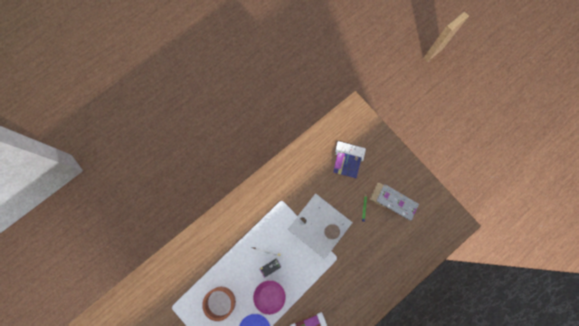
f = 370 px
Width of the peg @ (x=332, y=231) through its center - 4.6 cm
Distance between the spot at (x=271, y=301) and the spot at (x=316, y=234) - 24.4 cm
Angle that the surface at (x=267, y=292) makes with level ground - 1°
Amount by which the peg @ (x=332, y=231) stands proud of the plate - 3.7 cm
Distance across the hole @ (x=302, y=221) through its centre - 2.5 cm
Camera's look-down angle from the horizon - 78°
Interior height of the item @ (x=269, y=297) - 2.6 cm
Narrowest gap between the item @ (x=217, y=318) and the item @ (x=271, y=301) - 5.5 cm
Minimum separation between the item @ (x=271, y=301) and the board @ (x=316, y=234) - 14.2 cm
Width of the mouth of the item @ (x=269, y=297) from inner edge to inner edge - 9.6 cm
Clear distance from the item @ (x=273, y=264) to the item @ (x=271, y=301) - 1.2 cm
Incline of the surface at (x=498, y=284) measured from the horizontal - 90°
